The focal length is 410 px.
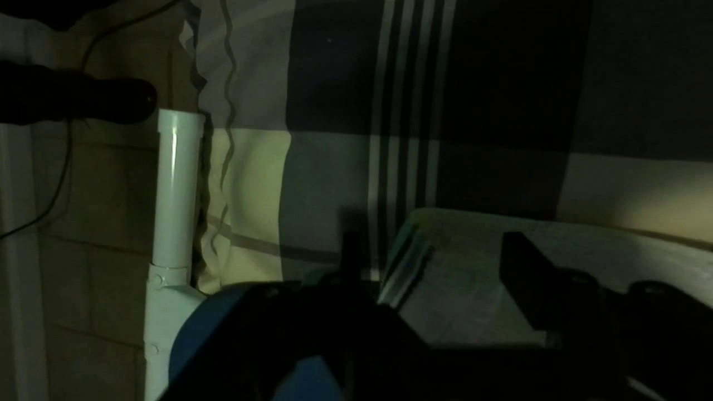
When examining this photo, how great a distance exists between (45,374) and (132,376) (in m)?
0.344

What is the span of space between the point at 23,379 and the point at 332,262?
155.6 centimetres

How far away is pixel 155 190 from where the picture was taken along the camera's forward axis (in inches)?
43.47

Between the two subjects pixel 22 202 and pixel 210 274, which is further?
pixel 22 202

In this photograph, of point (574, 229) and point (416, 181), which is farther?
point (416, 181)

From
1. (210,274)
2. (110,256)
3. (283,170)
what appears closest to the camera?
(283,170)

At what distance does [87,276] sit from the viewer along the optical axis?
1230 millimetres

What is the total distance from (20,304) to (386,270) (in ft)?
4.851

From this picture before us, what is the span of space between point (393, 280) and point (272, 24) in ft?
0.568

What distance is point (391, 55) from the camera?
210 mm

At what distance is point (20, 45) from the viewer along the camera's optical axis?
3.741 feet

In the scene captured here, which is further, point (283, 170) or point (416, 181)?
point (283, 170)

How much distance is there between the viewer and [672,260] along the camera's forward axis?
0.172 metres

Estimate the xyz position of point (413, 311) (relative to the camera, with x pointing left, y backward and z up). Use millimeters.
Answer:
(-27, -203, -53)

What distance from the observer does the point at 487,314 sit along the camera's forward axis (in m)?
0.193

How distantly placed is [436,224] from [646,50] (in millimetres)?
117

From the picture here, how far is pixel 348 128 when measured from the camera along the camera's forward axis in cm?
22.2

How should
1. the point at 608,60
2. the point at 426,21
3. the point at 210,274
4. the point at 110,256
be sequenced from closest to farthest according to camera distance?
the point at 608,60 < the point at 426,21 < the point at 210,274 < the point at 110,256

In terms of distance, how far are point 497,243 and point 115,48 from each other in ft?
3.915

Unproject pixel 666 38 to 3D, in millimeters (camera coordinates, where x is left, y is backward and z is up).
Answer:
(-129, -171, 69)

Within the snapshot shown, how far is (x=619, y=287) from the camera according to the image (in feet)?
0.575

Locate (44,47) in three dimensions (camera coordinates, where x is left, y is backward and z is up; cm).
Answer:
(87.0, -113.3, 43.5)

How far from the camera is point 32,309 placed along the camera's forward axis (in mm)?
1270
